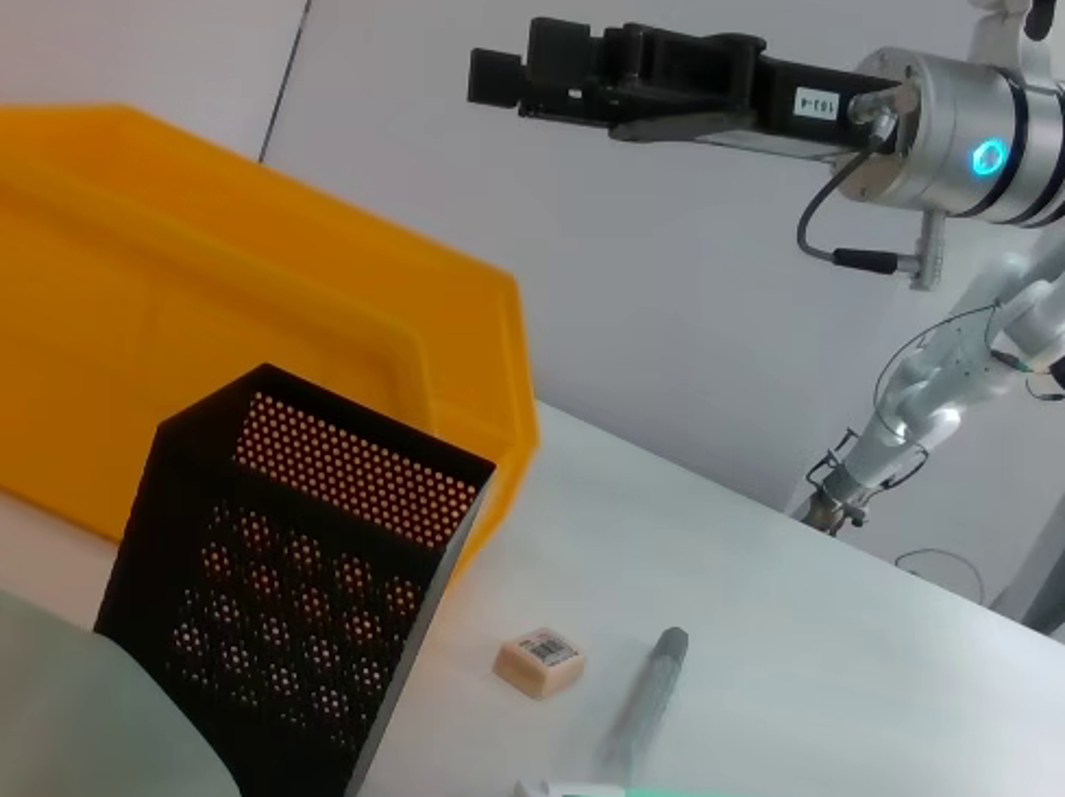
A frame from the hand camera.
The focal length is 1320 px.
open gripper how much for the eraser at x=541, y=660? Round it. approx. 3cm
